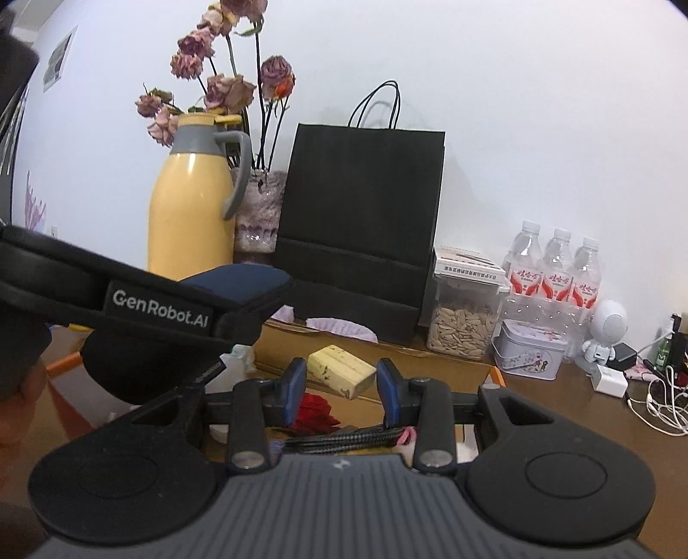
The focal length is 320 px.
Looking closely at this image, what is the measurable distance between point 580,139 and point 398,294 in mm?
448

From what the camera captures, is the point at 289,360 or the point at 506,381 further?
the point at 506,381

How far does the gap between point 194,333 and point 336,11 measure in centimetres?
72.0

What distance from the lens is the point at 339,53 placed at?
0.519 meters

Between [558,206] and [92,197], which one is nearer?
[558,206]

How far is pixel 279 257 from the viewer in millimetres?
534

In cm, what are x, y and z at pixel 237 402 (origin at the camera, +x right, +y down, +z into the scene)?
(-2.9, 3.1, 8.0)

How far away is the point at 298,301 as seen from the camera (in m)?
0.530

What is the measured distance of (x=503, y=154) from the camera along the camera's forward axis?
47.4 cm

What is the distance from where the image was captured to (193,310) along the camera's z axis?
0.096m

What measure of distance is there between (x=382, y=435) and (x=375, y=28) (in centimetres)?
67.8

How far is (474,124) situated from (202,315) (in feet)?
1.824

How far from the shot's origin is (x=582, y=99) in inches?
15.40

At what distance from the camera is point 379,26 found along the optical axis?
0.479 m

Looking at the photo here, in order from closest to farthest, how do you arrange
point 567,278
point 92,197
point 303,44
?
point 567,278, point 303,44, point 92,197

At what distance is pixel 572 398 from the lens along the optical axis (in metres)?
0.346

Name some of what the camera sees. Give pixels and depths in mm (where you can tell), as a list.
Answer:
- pale yellow wooden block [342,370]: 137 mm
- braided cable [344,439]

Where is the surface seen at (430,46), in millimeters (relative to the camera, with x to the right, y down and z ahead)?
(165, -454, 463)
